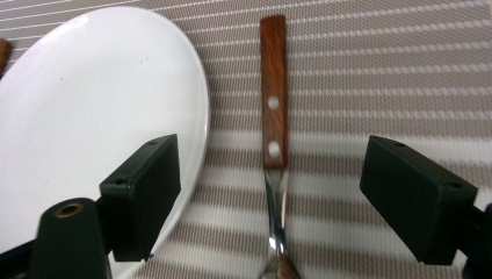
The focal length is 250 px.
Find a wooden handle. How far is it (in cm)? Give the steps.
Location: (272, 24)
Endpoints: (272, 16), (275, 168)
Size in pixels = √((275 - 272)² + (168 - 16)²) = 152 px
Physical size ≈ 9.3 cm
Distance from the camera = focal length × physical size / size in pixels = 250 × 9.3 / 152 = 15.3 cm
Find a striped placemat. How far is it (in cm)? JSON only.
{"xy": [390, 58], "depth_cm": 13.8}
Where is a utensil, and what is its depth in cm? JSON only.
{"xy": [279, 267], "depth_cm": 12.6}
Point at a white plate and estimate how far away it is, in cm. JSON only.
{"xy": [105, 90], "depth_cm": 18.8}
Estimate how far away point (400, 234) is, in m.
0.078
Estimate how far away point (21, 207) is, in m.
0.177
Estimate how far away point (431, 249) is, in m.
0.067
